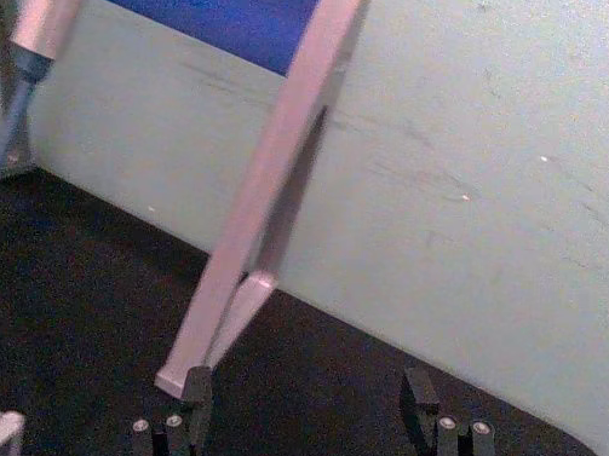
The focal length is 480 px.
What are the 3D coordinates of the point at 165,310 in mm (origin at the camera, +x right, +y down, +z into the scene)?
(-109, 64, 368)

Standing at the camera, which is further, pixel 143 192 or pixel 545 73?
pixel 143 192

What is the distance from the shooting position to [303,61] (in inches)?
10.21

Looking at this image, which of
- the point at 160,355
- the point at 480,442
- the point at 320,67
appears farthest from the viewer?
the point at 160,355

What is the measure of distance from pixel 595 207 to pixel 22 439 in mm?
412

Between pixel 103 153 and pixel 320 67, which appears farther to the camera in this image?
pixel 103 153

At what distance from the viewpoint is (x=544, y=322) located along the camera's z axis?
0.407 metres

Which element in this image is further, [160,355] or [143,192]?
[143,192]

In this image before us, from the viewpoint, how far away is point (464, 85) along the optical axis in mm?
366

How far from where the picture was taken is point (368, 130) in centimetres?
39.4

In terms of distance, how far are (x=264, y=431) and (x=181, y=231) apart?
237 millimetres

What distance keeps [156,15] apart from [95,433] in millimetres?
245

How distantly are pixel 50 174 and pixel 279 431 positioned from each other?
0.357 meters

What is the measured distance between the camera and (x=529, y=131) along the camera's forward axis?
0.365 m

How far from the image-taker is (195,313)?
0.291 meters

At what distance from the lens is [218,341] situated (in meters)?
0.343

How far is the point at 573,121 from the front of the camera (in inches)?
14.02

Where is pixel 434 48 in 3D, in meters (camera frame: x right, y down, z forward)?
(0.098, -0.135, 0.364)

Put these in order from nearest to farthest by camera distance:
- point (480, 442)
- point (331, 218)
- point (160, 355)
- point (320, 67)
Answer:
1. point (480, 442)
2. point (320, 67)
3. point (160, 355)
4. point (331, 218)

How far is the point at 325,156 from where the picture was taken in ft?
1.345

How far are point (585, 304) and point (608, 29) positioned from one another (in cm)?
20.9

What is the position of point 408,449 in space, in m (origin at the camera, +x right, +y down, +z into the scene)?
(0.073, 0.156, 0.335)

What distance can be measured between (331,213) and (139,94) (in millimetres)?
211
